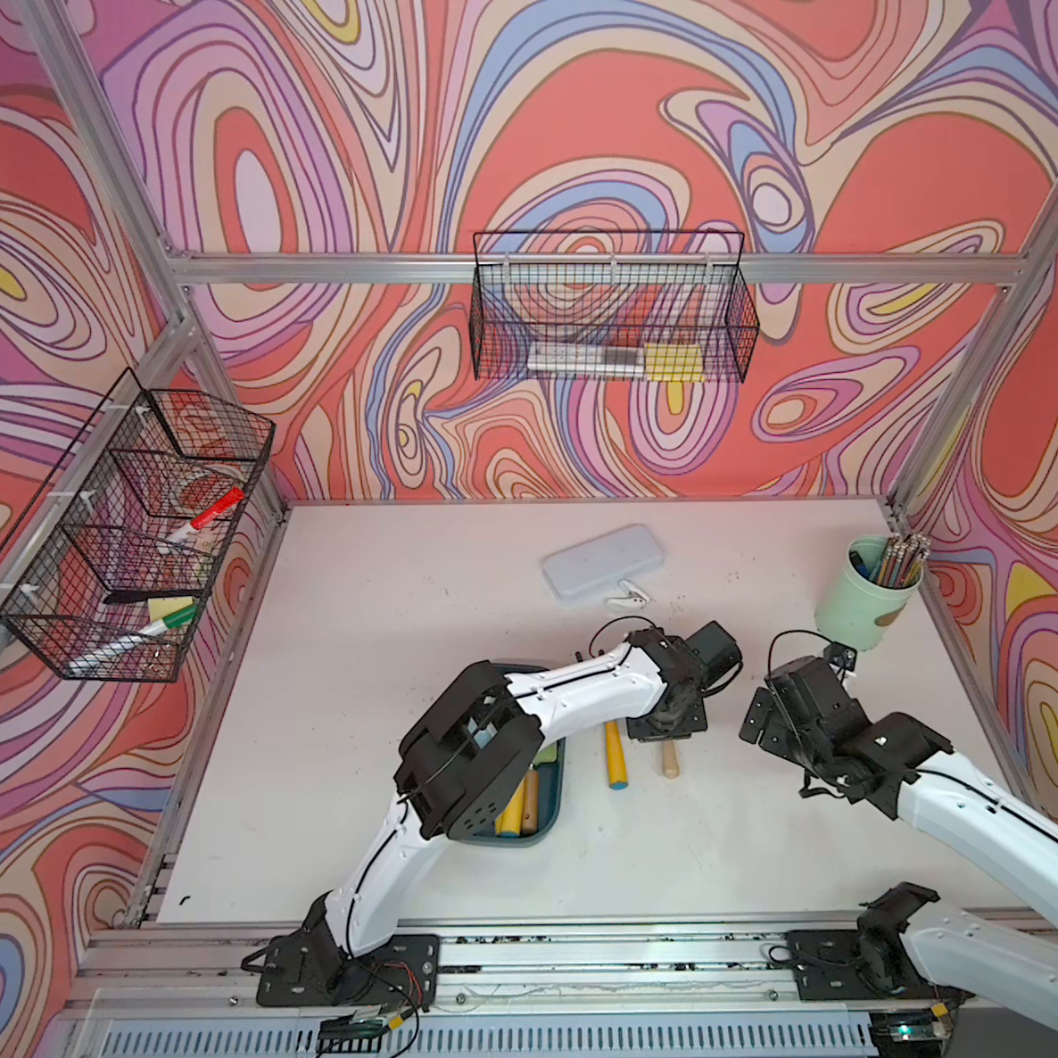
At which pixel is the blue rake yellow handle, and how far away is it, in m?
(618, 779), 0.877 m
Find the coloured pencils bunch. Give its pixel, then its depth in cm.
(900, 564), 92.5 cm
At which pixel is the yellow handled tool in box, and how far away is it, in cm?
(511, 821), 81.7 cm
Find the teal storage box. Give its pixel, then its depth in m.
(549, 788), 0.880 m
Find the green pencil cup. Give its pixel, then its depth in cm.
(858, 611), 94.7 cm
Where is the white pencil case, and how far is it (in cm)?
(594, 564), 112.4 cm
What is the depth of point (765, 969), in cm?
76.2
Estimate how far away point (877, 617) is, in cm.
95.3
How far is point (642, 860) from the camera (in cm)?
83.3
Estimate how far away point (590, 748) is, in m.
0.931
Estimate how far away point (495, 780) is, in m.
0.520
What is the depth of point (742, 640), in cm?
75.6
